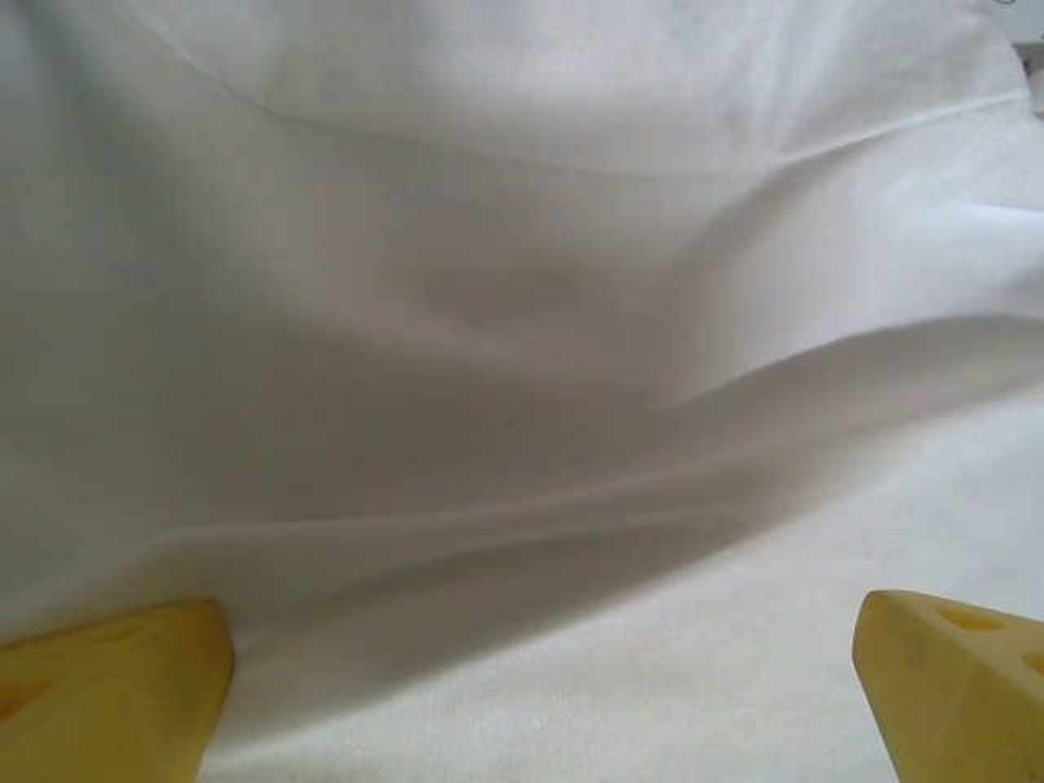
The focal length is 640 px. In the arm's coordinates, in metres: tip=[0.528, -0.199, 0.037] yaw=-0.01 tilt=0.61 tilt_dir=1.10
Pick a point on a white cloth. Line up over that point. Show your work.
White cloth: at (530, 349)
Going straight down, the gripper lands at: (514, 602)
Offset right in the image ≈ 0.003 m
Offset up in the image ≈ 0.043 m
Image right, in the arm's axes = (cos(yaw), sin(yaw)) = (cos(-0.01), sin(-0.01)) = (1.000, -0.010)
Image up, in the arm's axes = (-sin(yaw), cos(yaw)) = (0.010, 1.000)
Move = offset right × image right + offset up × image up = 0.003 × (1.000, -0.010) + 0.043 × (0.010, 1.000) = (0.003, 0.043) m
Goal = tip + move = (0.528, -0.199) + (0.003, 0.043) = (0.531, -0.156) m
Distance to move = √(0.003² + 0.043²) = 0.043 m
Lined up already (within 0.02 m)? 0.043 ≥ 0.02, so no
